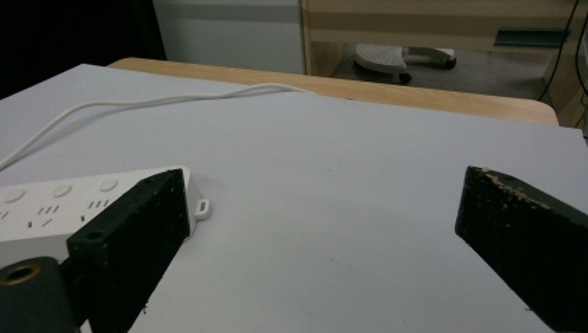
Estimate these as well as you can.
### Estimate the extra distance from the camera to the spot at pixel (x=133, y=74) compared with the spot at pixel (x=254, y=236).
31.0 cm.

### Which is the more faraway one, the spot at pixel (x=505, y=29) or the spot at pixel (x=251, y=46)?
I'd go with the spot at pixel (x=251, y=46).

### Estimate how far from the lens the spot at pixel (x=499, y=24) is.
Depth: 115.3 cm.

### How long would a straight line from the spot at pixel (x=254, y=236) to the spot at pixel (x=499, y=24) be?
Roughly 136.8 cm.

### What distance separates the spot at pixel (x=251, y=46) from the spot at pixel (x=133, y=74)?
About 103.0 cm.

### Given the spot at pixel (x=289, y=32) and the spot at pixel (x=129, y=68), return the one farther from the camera.
The spot at pixel (x=289, y=32) is the farther one.

### Estimate how far the spot at pixel (x=505, y=29) lies from the spot at pixel (x=129, y=68) in the physical scene.
Around 131.5 cm, point to point.

